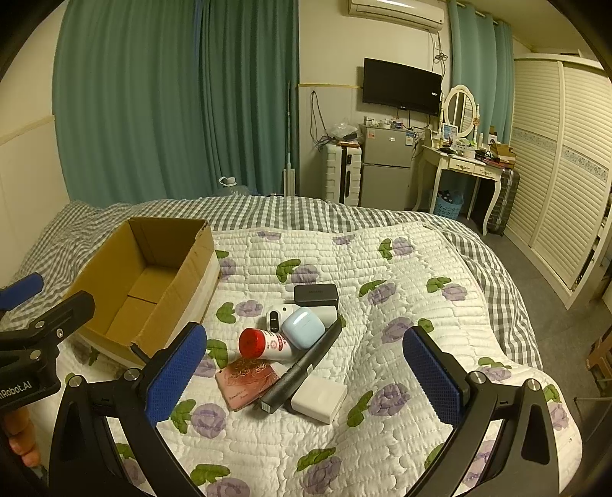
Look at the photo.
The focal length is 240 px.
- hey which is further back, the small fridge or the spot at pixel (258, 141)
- the spot at pixel (258, 141)
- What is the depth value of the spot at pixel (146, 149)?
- 45.8 in
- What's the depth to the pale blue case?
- 11.3 in
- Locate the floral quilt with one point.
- (383, 275)
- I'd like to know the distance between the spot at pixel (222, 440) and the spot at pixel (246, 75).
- 93.7 in
